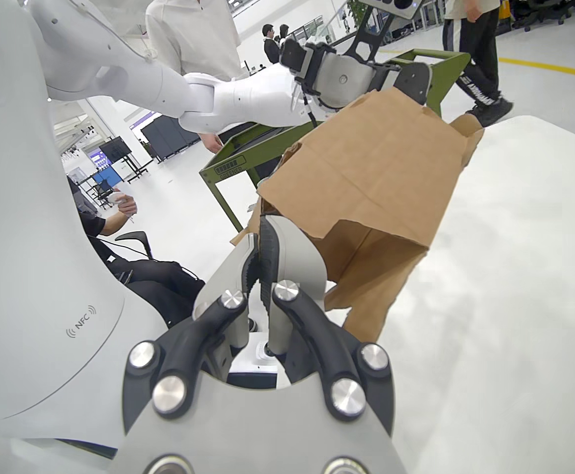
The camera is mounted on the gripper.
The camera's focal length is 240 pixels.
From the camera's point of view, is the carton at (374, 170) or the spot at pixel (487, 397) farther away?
spot at pixel (487, 397)
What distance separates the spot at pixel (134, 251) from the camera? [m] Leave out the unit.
1.032
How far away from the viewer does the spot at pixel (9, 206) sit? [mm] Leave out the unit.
169
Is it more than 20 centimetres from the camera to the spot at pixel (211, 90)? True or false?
True
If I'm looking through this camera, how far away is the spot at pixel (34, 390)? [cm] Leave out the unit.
19.2
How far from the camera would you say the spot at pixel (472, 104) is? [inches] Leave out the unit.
82.3
